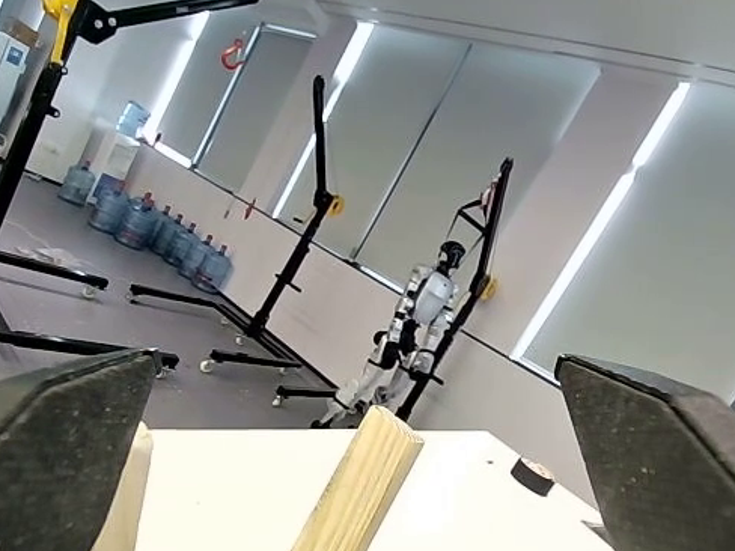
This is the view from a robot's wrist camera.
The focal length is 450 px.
| camera range to the spot at pixel (33, 539) (centimeters) | 6.0 |
| range offset the spot at pixel (437, 309) behind the spot at pixel (89, 420) (centimeters) | 199.1 |
| sensor-to-spot at pixel (677, 428) distance (centimeters) | 6.1 |
